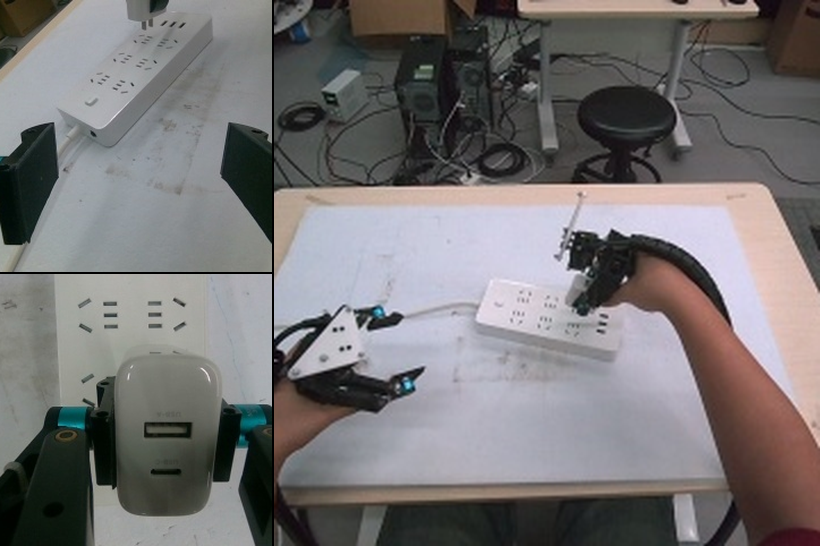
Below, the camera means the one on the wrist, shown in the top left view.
closest to lens, the point at (66, 144) or the point at (33, 69): the point at (66, 144)
est. distance the point at (52, 21) to the strip at (138, 73): 37.6 centimetres
the strip at (138, 73) z-depth: 27.9 centimetres
lens-to-point at (52, 21) distance: 54.3 centimetres
